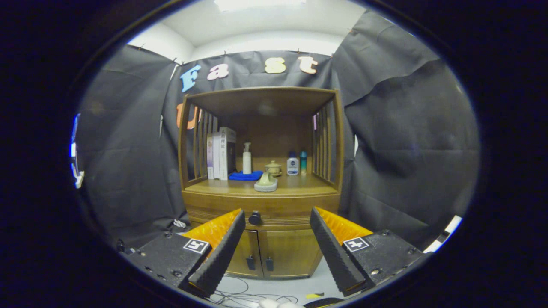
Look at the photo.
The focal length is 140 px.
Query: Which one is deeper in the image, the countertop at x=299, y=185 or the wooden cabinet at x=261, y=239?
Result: The countertop
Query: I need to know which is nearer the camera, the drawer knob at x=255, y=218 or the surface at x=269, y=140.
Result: The drawer knob at x=255, y=218
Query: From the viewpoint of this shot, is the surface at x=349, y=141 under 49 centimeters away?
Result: No
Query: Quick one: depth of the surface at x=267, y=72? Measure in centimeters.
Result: 106.7 centimeters
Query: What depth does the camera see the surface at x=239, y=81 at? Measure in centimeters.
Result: 104.7 centimeters
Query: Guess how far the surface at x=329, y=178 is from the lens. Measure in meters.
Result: 0.499 meters
